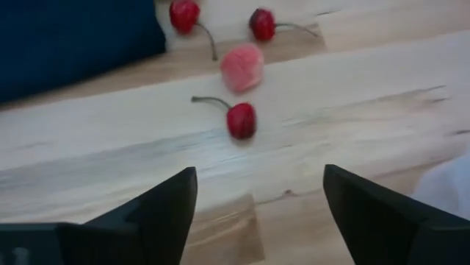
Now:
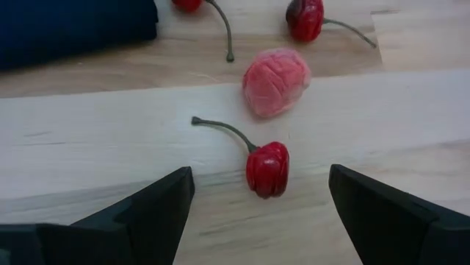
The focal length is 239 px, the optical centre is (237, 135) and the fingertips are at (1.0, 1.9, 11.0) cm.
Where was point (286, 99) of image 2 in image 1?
[249, 75]
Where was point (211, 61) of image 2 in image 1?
[202, 61]
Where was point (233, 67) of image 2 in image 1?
[218, 63]
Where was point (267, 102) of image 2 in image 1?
[238, 81]
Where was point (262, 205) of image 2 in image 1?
[242, 148]
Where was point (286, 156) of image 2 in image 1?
[251, 110]
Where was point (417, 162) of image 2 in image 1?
[362, 112]
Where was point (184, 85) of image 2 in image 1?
[186, 78]
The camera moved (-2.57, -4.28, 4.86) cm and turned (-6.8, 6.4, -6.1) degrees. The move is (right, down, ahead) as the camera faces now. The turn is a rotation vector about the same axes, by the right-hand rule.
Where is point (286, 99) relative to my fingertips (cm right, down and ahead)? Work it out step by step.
Match in image 1: (249, 75)
Lens distortion: small
Without the rotation = (249, 75) rotated by (6.8, -6.4, 6.1) degrees = (230, 44)
Shift in x = 230 - 286 = -56 px
Pixels from centre = 230 - 237 = -7 px
Depth = (focal length × move right - pixels from centre × move ahead) / shift = (239 × (-2.57) - (-7) × 4.86) / (-56) = (-614.23 - (-34.02)) / (-56) = -580.21 / (-56) = 10.4 cm
Right of the camera = (x - centre x) × depth / focal length = (286 - 237) × 10.4 / 239 = 2.1 cm
Down from the camera = (y - centre y) × depth / focal length = (99 - 135) × 10.4 / 239 = -1.6 cm
From the fingertips = (right, down, depth) - fingertips = (2.1, -1.6, 10.4) - (1.0, 1.9, 11.0) = (1.1, -3.5, -0.6) cm
If I closed now, would that point be between the fingertips? no
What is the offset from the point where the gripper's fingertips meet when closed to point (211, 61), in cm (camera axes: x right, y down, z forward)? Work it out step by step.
Match in image 1: (202, 61)
Lens distortion: small
Without the rotation = (202, 61) rotated by (6.8, -6.4, 6.1) degrees = (182, 21)
Shift in y = 21 - 61 = -40 px
Pixels from centre = 21 - 135 = -114 px
Depth = (focal length × move down - pixels from centre × move ahead) / shift = (239 × (-4.28) - (-114) × 4.86) / (-40) = (-1022.92 - (-554.04)) / (-40) = -468.88 / (-40) = 11.7 cm
Right of the camera = (x - centre x) × depth / focal length = (211 - 237) × 11.7 / 239 = -1.3 cm
Down from the camera = (y - centre y) × depth / focal length = (61 - 135) × 11.7 / 239 = -3.6 cm
From the fingertips = (right, down, depth) - fingertips = (-1.3, -3.6, 11.7) - (1.0, 1.9, 11.0) = (-2.3, -5.5, 0.7) cm
If I closed now, would that point be between the fingertips? no
